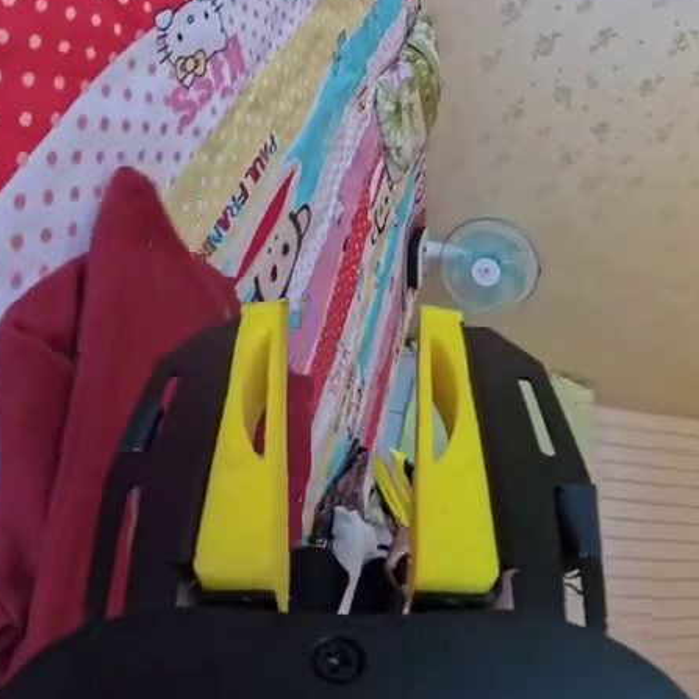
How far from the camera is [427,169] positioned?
1.337 metres

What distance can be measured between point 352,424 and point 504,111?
941 mm

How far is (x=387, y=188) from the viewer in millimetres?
909

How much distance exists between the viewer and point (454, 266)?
1.360 meters

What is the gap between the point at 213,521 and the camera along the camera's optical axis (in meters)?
0.071

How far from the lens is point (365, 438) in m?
1.139

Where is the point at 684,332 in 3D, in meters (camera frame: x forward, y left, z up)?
(1.704, -1.564, 0.056)

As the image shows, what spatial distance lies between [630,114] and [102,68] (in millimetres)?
1292

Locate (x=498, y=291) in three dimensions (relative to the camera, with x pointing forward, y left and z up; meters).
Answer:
(1.338, -0.472, 0.180)

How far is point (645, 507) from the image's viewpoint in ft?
7.293

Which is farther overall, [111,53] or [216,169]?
[216,169]

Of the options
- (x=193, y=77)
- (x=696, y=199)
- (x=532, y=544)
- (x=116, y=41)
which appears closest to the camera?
(x=532, y=544)

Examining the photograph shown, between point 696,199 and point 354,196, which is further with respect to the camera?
point 696,199

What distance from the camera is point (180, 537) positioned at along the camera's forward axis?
6.8 cm

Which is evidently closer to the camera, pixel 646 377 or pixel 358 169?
pixel 358 169

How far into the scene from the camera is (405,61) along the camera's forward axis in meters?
0.809

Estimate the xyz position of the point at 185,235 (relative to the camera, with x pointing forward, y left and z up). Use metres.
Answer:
(0.303, 0.121, 0.082)

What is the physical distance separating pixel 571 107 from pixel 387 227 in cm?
64.2

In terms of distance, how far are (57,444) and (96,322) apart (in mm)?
65

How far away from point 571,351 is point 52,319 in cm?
227.6

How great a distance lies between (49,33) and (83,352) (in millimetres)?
160

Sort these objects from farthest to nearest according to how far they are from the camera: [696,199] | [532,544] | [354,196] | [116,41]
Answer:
[696,199] > [354,196] > [116,41] > [532,544]

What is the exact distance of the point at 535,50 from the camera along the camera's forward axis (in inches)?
35.05
